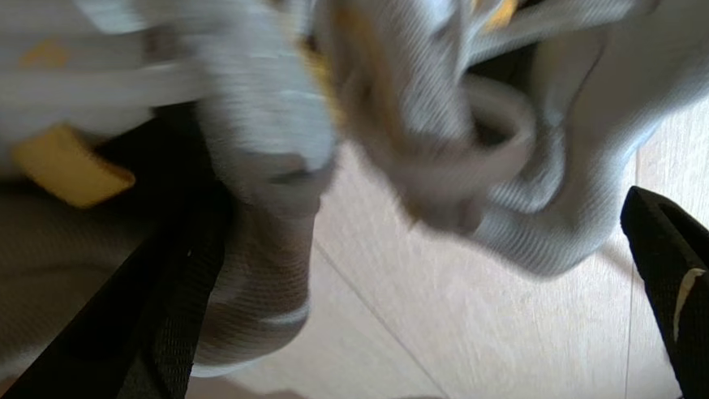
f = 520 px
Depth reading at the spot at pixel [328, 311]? 339 mm
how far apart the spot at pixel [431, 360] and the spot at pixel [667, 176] 235 mm
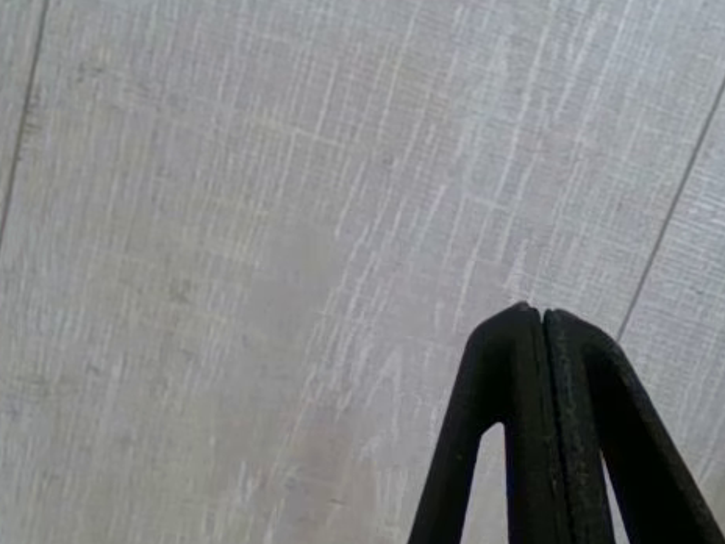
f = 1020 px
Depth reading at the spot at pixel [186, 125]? 338 mm
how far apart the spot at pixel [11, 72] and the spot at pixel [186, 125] 54 mm
